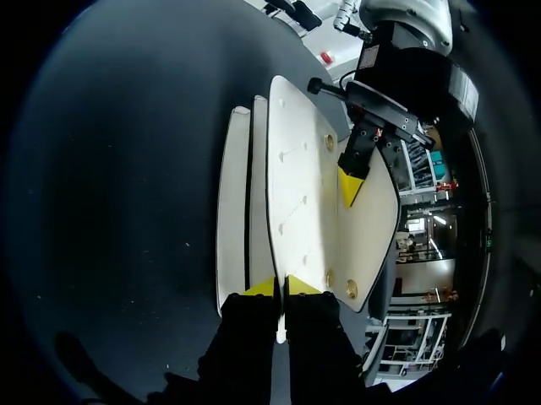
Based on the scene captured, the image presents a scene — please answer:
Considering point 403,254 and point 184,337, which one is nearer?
point 184,337

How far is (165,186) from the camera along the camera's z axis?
10.5cm

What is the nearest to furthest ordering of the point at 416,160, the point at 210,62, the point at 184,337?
the point at 184,337 → the point at 210,62 → the point at 416,160

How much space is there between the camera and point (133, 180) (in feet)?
0.283

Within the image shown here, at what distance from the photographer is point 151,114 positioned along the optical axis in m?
0.095

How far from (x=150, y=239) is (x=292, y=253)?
0.316 feet

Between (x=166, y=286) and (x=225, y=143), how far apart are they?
0.127m

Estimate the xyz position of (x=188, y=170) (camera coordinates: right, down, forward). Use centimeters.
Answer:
(-6.9, -2.9, 12.0)

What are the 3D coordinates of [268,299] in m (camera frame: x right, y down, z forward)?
(-0.006, 0.043, 0.077)

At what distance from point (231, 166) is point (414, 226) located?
5.639 meters

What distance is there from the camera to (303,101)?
15.2cm

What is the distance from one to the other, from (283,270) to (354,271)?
0.078 metres

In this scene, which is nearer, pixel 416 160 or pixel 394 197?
pixel 394 197

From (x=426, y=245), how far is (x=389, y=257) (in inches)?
173.06

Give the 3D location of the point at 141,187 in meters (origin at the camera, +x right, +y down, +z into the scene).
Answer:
(-0.091, -0.014, 0.091)

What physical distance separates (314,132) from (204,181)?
0.360ft

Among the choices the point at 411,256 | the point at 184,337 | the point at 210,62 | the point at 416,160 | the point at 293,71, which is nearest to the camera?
the point at 184,337

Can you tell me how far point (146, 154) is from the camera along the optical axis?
0.094 meters

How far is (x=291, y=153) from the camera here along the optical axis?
130 mm

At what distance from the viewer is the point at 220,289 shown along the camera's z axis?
0.122 m

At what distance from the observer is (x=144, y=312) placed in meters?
0.077

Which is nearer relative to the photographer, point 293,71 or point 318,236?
point 318,236

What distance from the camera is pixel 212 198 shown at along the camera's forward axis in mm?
134
